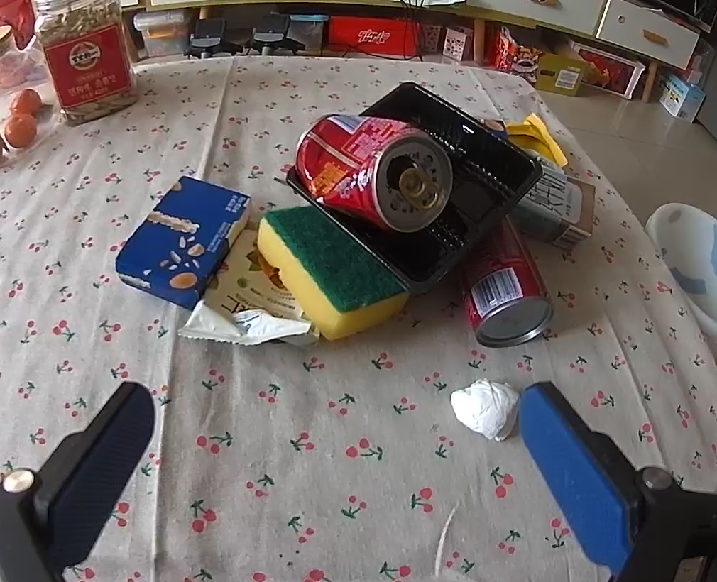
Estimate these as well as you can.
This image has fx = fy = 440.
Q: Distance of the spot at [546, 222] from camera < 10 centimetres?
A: No.
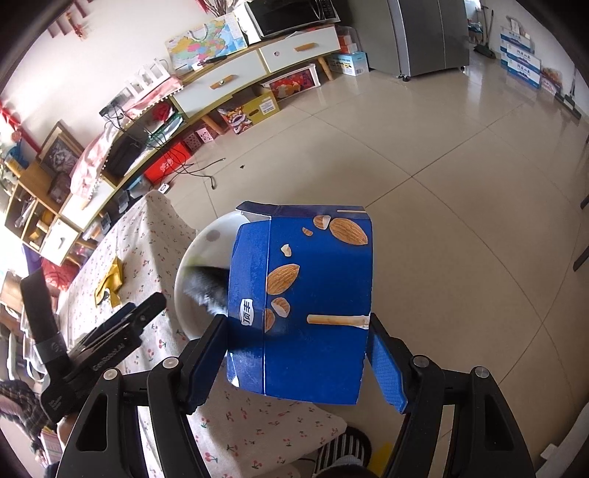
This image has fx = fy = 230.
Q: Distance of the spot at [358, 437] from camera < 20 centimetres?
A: No.
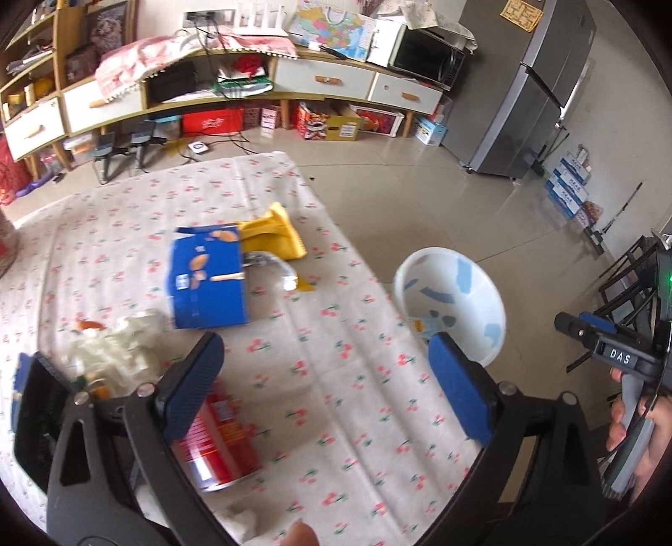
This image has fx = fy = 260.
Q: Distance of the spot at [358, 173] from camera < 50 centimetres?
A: No.
